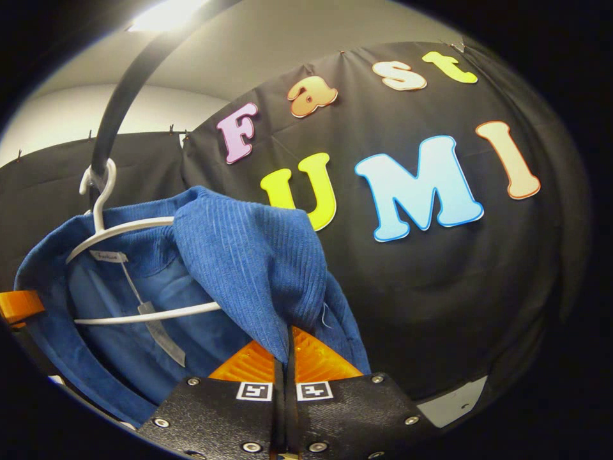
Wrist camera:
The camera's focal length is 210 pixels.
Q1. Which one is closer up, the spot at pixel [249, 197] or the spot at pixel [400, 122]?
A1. spot at pixel [400, 122]

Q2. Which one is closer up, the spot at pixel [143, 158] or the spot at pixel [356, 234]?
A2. spot at pixel [356, 234]

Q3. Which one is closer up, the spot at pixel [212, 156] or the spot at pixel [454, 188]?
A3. spot at pixel [454, 188]

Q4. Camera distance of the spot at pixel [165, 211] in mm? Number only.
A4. 163

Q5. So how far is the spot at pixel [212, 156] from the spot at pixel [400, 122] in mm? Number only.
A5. 965

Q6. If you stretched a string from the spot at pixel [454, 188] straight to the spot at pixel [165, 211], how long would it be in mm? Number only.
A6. 679

